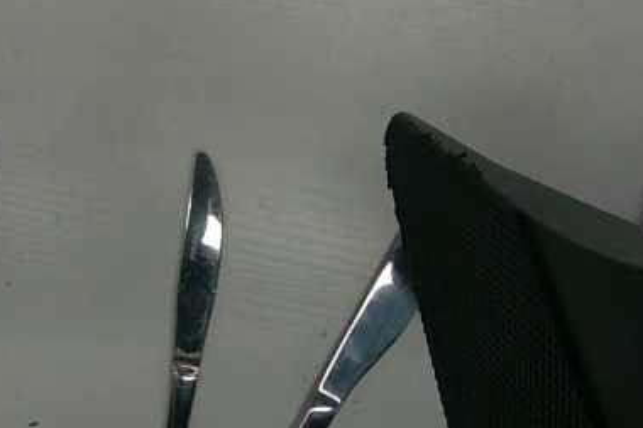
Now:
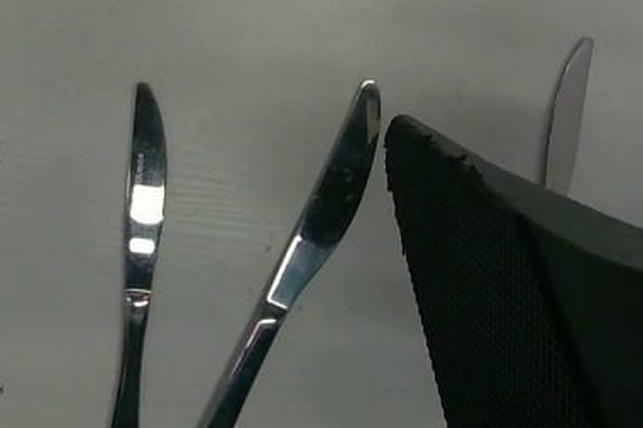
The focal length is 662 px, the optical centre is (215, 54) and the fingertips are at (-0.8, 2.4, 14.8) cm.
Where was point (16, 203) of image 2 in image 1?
[72, 261]
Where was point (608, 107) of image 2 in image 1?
out of view
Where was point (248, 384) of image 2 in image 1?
out of view
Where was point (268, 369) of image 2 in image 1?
out of view
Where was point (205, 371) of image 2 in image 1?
out of view
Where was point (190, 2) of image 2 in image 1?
[254, 73]
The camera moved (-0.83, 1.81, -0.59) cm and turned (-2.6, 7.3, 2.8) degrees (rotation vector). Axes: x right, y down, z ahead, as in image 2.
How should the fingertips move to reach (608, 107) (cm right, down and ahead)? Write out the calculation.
In image 1: out of view, so can't triangulate
Depth ≈ 32.4 cm
Right of the camera ≈ 19.5 cm
Down from the camera ≈ 2.6 cm
From the fingertips = (right, down, depth) - fingertips = (19.5, 2.6, 32.4) - (-0.8, 2.4, 14.8) = (20.3, 0.2, 17.6) cm
Between the fingers? no
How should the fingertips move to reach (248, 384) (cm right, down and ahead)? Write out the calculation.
In image 1: out of view, so can't triangulate
Depth ≈ 29.8 cm
Right of the camera = (x - centre x) × depth / focal length = (248 - 215) × 29.8 / 662 = 1.5 cm
Down from the camera = (y - centre y) × depth / focal length = (384 - 54) × 29.8 / 662 = 14.9 cm
From the fingertips = (right, down, depth) - fingertips = (1.5, 14.9, 29.8) - (-0.8, 2.4, 14.8) = (2.3, 12.5, 15.0) cm
Between the fingers? no
